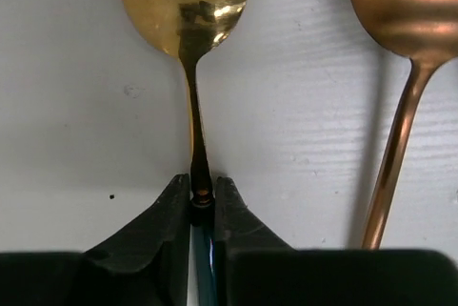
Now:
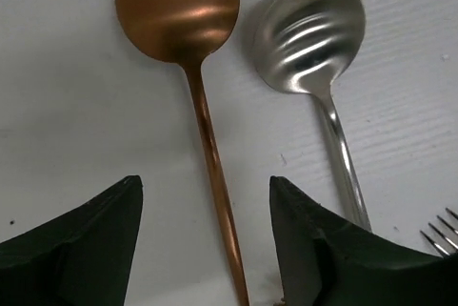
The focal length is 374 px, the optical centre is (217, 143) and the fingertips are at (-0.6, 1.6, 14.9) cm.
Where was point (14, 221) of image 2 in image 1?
[114, 196]
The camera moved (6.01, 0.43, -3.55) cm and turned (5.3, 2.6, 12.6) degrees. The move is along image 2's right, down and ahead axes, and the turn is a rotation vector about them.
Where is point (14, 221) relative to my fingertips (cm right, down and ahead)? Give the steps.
In image 1: (114, 196)
Lens distortion: small
With the camera's turn undone = (114, 196) rotated by (-5.3, -2.6, -12.6) degrees = (112, 257)
Parallax in x = 112 - 14 = 98 px
Pixels from centre = 112 - 217 = -105 px
Depth = (focal length × move right - pixels from centre × move ahead) / parallax = (374 × 6.01 - (-105) × (-3.55)) / 98 = (2247.74 - 372.75) / 98 = 1874.99 / 98 = 19.1 cm
Right of the camera ≈ -10.5 cm
Down from the camera ≈ 4.0 cm
From the fingertips = (right, down, depth) - fingertips = (-10.5, 4.0, 19.1) - (-0.6, 1.6, 14.9) = (-9.9, 2.4, 4.2) cm
Would the fingertips close on that exact spot? no
